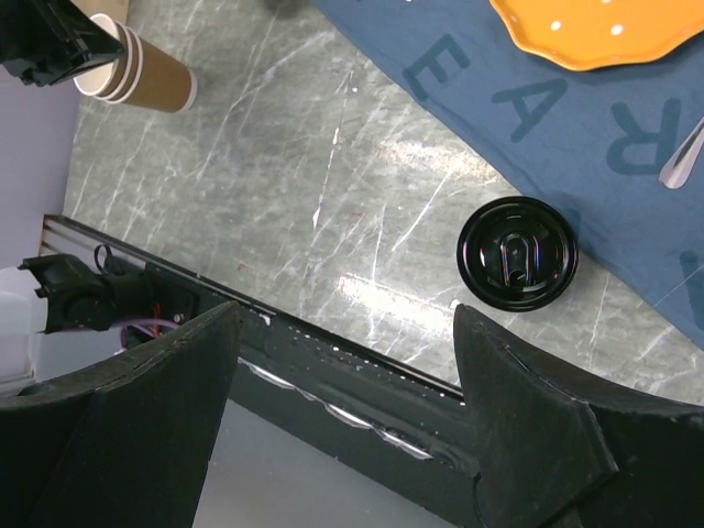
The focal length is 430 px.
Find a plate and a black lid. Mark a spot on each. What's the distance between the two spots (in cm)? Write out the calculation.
Plate: pixel (583, 35), depth ≈ 34.2 cm
Black lid: pixel (517, 246), depth ≈ 34.9 cm
Difference across the image ≈ 17.6 cm
Depth difference = 34.9 - 34.2 = 0.7 cm
Total distance = sqrt(difference across the image^2 + depth difference^2) = sqrt(17.6^2 + 0.7^2) = 17.6 cm
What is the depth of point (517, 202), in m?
0.337
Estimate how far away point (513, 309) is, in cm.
34.1
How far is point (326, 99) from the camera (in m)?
0.470
